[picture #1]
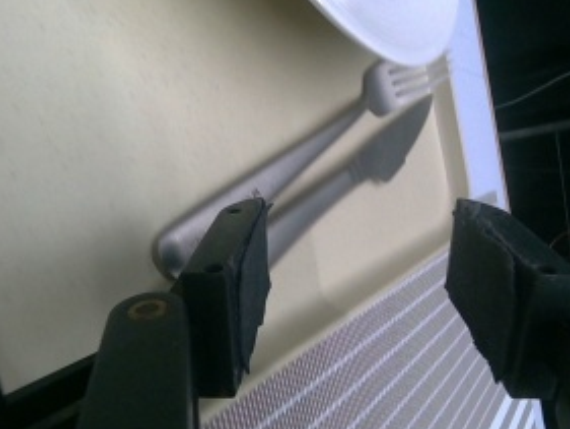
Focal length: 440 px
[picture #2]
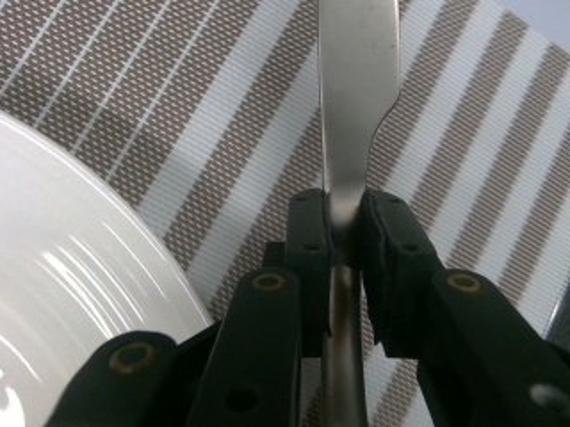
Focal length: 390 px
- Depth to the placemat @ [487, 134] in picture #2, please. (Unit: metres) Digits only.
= 0.138
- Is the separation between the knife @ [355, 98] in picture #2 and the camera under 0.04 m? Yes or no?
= No.
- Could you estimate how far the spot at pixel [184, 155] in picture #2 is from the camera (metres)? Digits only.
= 0.124
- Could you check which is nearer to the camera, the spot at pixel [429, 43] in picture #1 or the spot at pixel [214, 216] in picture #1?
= spot at pixel [214, 216] in picture #1
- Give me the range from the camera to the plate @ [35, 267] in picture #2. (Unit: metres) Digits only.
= 0.092
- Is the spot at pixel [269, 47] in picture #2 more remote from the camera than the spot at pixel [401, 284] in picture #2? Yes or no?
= Yes.
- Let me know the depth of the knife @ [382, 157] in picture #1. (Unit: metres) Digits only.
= 0.196
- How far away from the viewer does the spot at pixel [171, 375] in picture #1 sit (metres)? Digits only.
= 0.056
